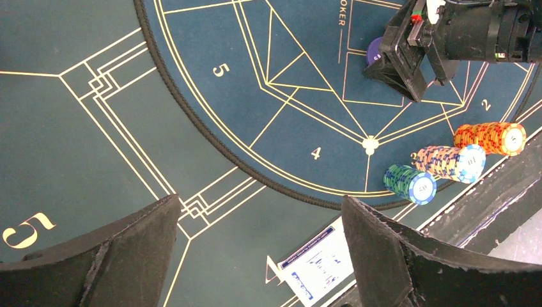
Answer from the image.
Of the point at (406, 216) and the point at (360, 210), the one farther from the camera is the point at (406, 216).
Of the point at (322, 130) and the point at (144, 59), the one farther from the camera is the point at (322, 130).
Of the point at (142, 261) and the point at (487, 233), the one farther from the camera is the point at (487, 233).
